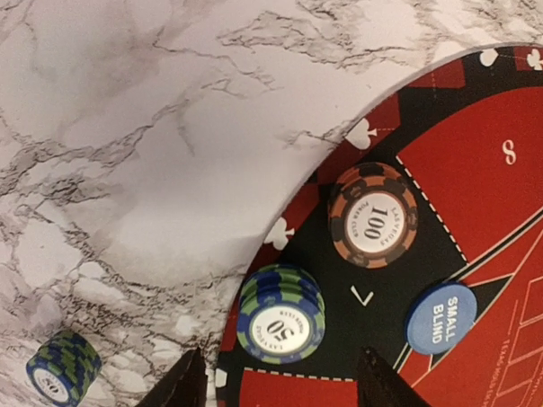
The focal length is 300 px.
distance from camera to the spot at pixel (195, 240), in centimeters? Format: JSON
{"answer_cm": 14.4}
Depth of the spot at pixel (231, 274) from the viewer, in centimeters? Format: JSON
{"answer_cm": 14.7}
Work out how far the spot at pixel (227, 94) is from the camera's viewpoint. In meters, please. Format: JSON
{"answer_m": 0.131}
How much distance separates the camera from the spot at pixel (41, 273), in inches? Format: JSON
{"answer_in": 5.8}
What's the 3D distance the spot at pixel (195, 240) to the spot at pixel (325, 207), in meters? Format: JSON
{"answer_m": 0.064}
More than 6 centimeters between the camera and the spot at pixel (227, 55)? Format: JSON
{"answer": true}
